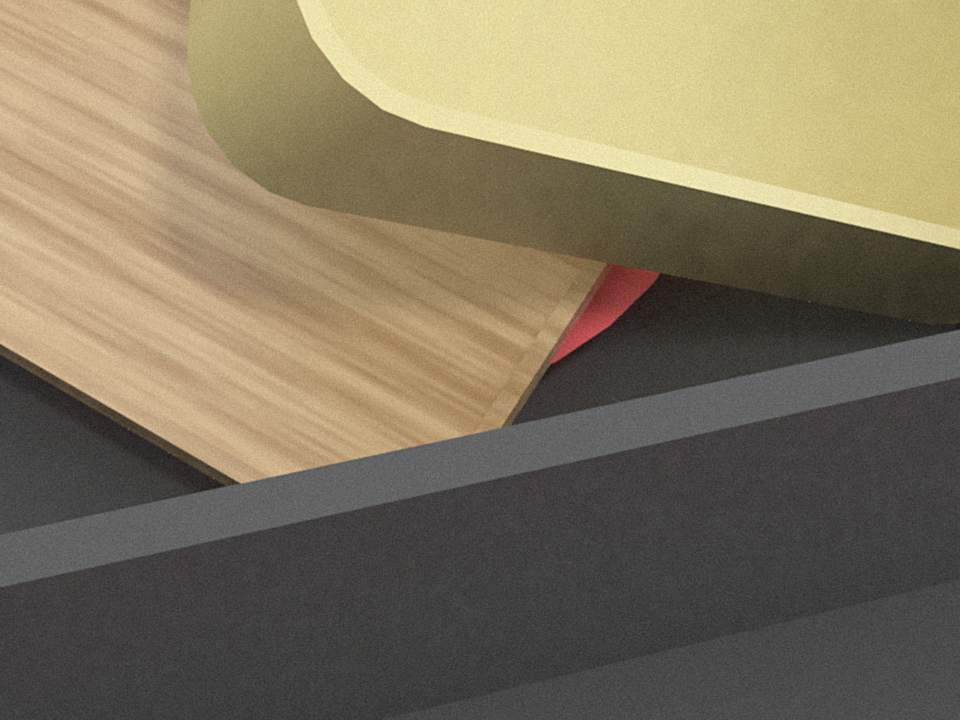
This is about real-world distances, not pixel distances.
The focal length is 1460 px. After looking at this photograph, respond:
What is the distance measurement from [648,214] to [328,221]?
13.4cm

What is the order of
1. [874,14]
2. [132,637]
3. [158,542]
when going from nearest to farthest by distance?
[158,542] < [132,637] < [874,14]

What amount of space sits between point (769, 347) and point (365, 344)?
142mm

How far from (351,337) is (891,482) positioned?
179 mm

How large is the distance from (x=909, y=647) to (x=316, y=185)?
238 millimetres

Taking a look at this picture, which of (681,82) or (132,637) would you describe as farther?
(681,82)

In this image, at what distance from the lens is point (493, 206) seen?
384 millimetres

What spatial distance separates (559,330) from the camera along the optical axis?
1.500 ft

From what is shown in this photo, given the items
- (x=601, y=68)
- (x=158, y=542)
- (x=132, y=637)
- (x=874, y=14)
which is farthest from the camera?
(x=874, y=14)

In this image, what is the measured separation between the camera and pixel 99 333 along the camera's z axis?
46.2 centimetres

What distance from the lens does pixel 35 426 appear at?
477 millimetres

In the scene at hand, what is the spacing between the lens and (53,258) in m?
0.474

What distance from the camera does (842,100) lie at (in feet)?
1.617

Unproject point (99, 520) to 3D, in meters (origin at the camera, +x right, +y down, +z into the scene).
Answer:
(-0.075, 0.031, 0.287)

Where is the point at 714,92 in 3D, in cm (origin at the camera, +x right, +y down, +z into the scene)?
(7.4, -8.5, 46.4)

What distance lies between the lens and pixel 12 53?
0.512m

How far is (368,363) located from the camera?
459mm

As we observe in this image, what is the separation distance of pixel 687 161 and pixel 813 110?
61 mm

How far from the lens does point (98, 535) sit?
0.285 meters

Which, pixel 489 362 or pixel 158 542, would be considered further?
pixel 489 362

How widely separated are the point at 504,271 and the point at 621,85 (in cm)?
7.2

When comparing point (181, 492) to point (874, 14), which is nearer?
point (181, 492)

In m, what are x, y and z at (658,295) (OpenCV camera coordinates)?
(0.062, -0.023, 0.511)
